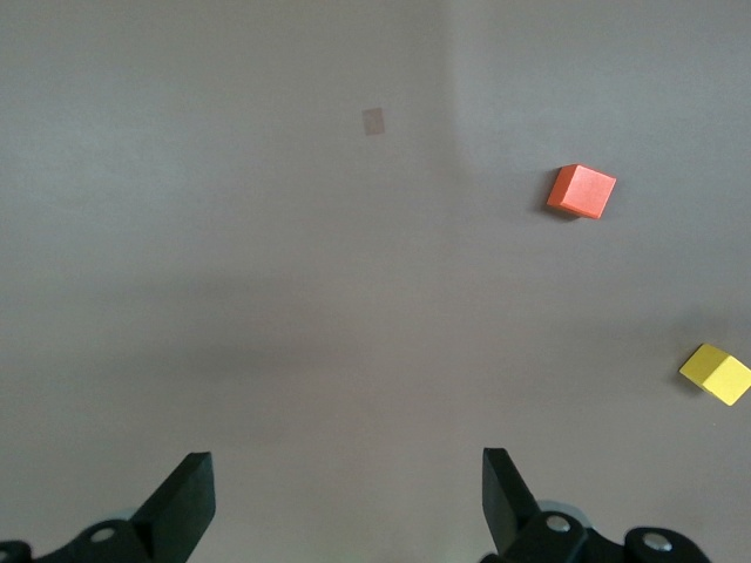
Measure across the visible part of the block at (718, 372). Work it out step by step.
Physical span ≈ 5.1 cm
Endpoints: (706, 390), (731, 356)
Apparent span = sqrt((731 - 706)^2 + (390 - 356)^2) = 42 px
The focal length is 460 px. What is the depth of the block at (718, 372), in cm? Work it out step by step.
Distance from the camera = focal length * physical span / apparent span = 460 * 5.1 / 42 = 55.9 cm
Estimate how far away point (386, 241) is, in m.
0.570
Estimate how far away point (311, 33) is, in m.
0.521
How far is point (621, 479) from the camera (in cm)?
63.5
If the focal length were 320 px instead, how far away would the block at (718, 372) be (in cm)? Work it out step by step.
Distance from the camera = focal length * physical span / apparent span = 320 * 5.1 / 42 = 38.9 cm
